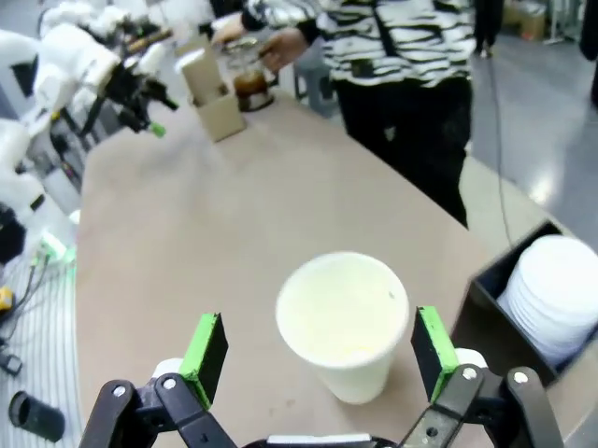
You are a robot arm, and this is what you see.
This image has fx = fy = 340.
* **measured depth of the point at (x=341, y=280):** 0.245 m.
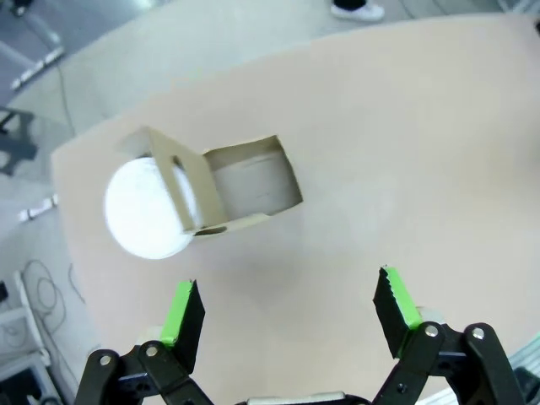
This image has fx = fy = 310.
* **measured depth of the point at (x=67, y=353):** 1.377 m.
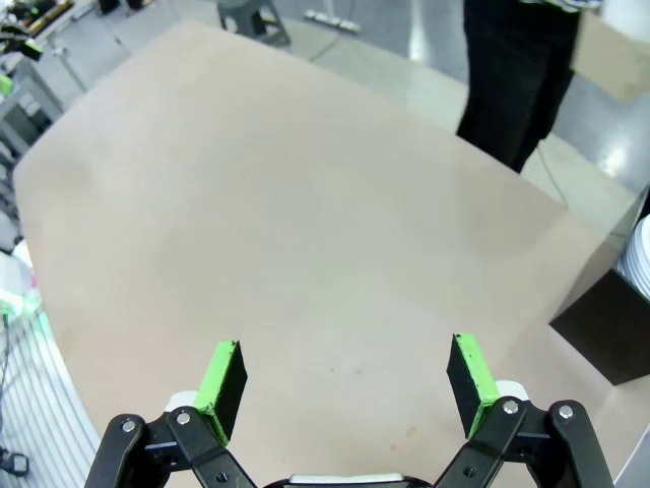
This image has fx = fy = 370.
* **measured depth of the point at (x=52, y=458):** 0.491 m.
